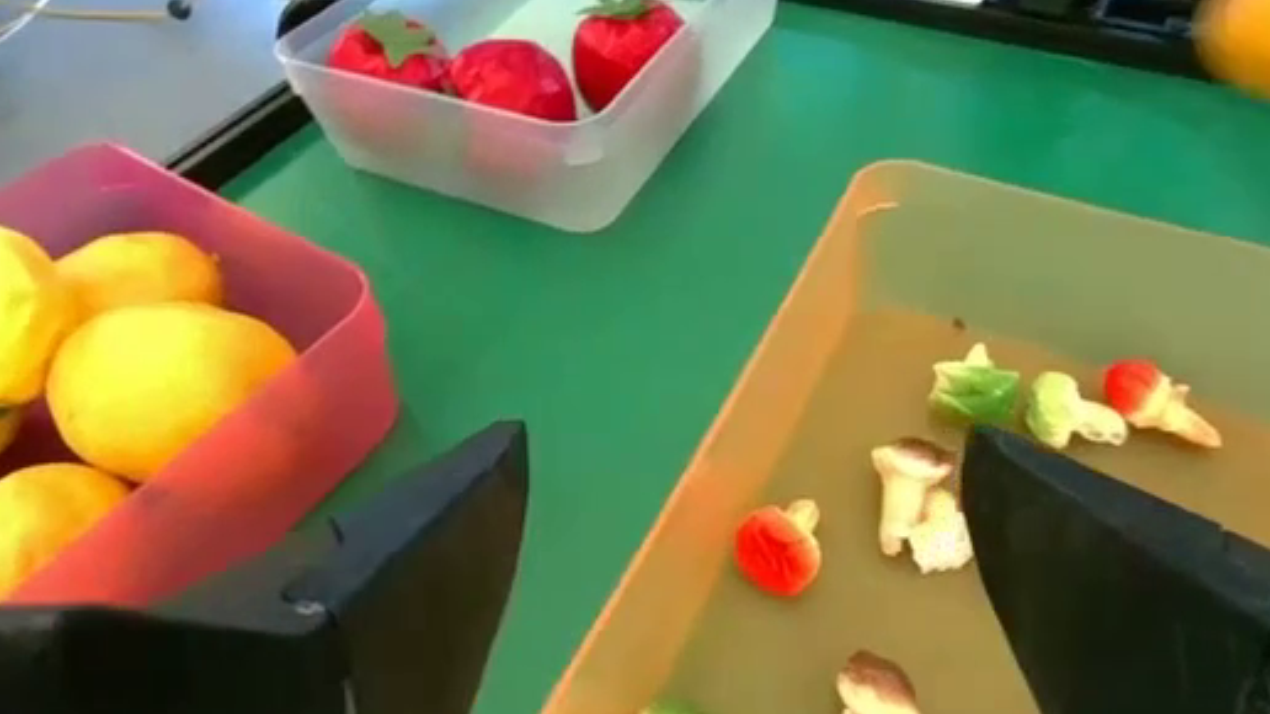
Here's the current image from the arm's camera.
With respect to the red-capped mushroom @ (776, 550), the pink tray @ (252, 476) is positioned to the left in the frame.
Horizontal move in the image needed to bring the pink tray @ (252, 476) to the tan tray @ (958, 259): right.
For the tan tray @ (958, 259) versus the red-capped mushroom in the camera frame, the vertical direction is up.
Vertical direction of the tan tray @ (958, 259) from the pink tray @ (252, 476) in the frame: up
